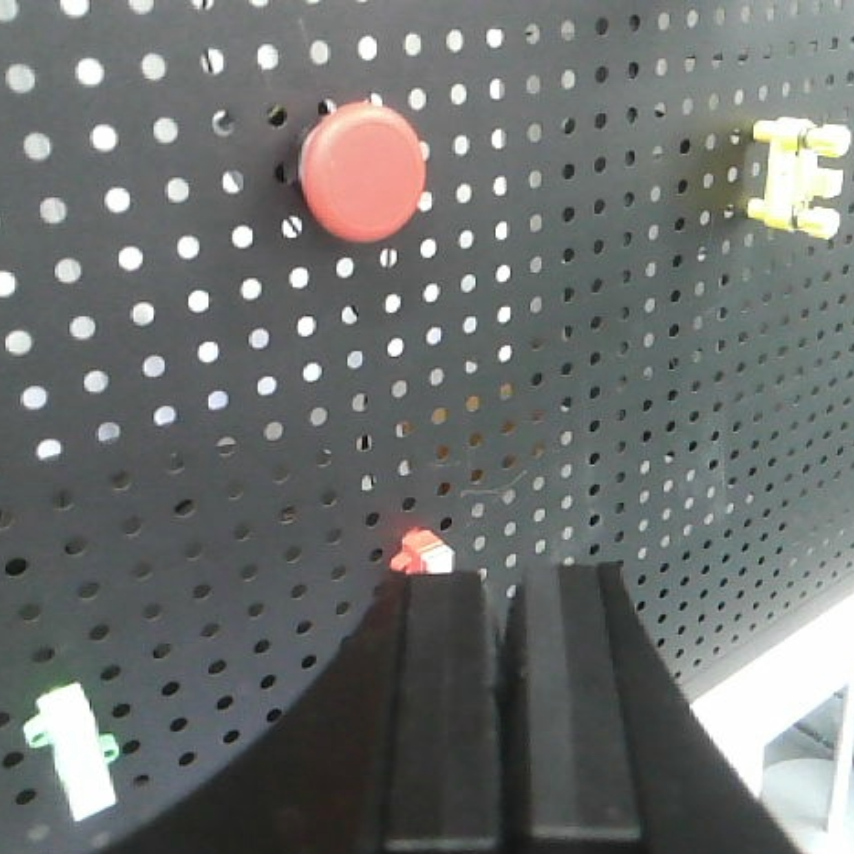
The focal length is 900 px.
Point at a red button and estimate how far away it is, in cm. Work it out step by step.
Location: (361, 172)
Opposite edges: (362, 103), (362, 242)
Span in the image = 242 - 103 = 139 px
Actual span ≈ 3.8 cm
Depth = focal length * actual span / span in the image = 900 * 3.8 / 139 = 24.6 cm
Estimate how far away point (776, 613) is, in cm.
53.6
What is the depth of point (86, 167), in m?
0.23
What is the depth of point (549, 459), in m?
0.37
